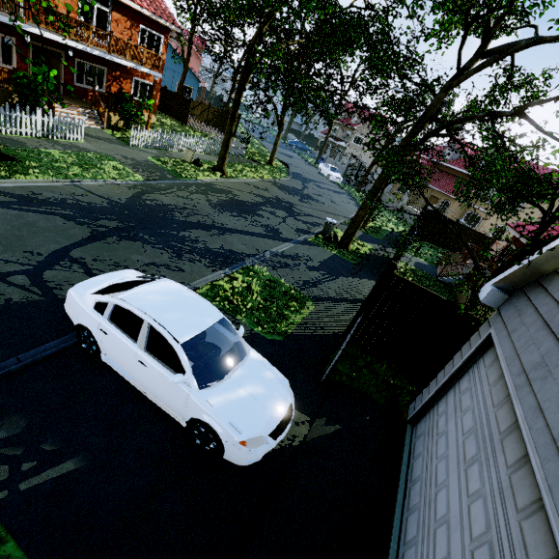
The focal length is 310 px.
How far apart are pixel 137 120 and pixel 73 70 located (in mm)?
18079

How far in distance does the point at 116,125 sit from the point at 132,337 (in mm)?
19394

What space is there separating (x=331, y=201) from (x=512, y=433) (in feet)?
80.1

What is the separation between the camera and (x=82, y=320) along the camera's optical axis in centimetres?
525

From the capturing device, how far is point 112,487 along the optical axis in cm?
399

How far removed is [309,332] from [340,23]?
17.7 m

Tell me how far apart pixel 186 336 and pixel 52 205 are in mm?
7851

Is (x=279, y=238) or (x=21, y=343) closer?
(x=21, y=343)

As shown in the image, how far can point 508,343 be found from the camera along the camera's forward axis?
176 inches

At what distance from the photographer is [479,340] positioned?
546cm

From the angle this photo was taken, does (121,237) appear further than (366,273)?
No

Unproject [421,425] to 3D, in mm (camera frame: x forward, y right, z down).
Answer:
(5940, 2676, 2768)

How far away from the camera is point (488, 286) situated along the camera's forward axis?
5715 mm

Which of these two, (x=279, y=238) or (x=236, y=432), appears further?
(x=279, y=238)

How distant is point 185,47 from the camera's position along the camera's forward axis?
4985 centimetres

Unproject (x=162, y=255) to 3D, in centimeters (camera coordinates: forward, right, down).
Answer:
(937, -360, -73)

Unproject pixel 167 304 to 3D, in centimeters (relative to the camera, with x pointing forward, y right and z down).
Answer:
(526, -194, 44)

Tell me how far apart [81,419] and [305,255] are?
10.5 meters

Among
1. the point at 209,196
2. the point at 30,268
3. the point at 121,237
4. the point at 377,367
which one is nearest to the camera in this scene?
the point at 30,268

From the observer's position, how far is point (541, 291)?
4.55m

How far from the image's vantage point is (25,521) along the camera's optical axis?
3418 mm

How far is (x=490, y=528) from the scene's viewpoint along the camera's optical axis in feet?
9.84

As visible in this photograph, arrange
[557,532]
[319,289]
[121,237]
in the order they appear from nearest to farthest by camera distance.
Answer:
[557,532] < [121,237] < [319,289]
